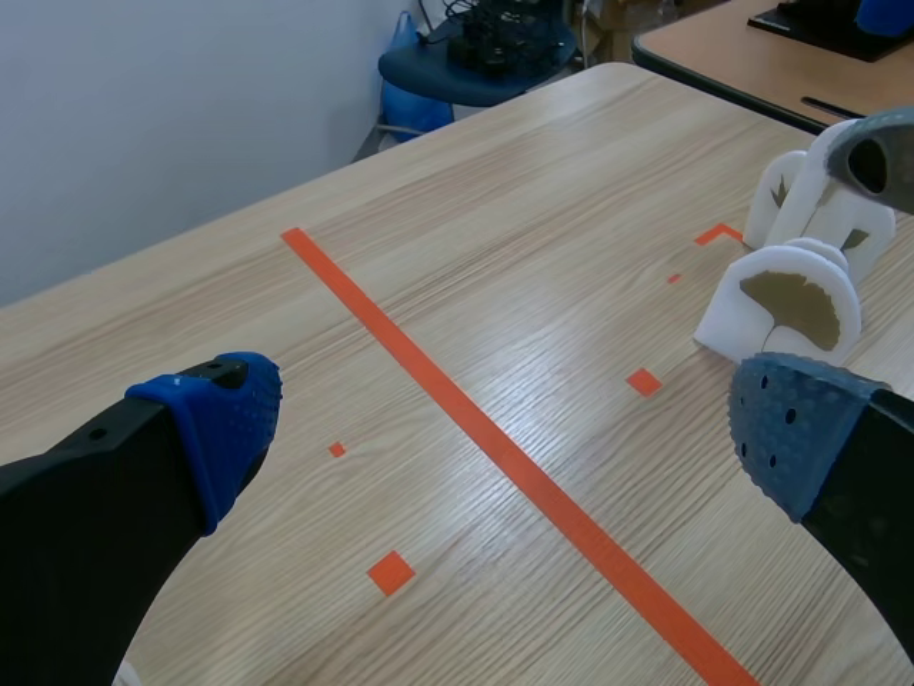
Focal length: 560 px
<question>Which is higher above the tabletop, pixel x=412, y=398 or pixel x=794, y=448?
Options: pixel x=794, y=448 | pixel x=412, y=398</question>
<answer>pixel x=794, y=448</answer>
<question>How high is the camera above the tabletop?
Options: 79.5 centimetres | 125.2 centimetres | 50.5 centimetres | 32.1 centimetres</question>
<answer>32.1 centimetres</answer>
